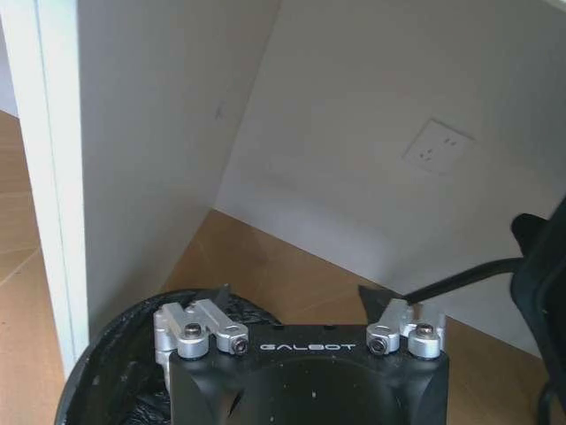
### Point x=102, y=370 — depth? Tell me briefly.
The camera sees point x=102, y=370 at a depth of 34.0 centimetres.

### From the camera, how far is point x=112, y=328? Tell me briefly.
The camera's distance to point x=112, y=328 comes out to 34.2 centimetres.

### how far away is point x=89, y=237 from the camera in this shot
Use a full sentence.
In this image, the depth of point x=89, y=237 is roughly 26.5 centimetres.

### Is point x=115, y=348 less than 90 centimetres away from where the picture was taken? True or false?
true

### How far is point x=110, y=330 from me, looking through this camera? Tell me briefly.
Along the camera's viewing axis, point x=110, y=330 is 34.0 centimetres out.

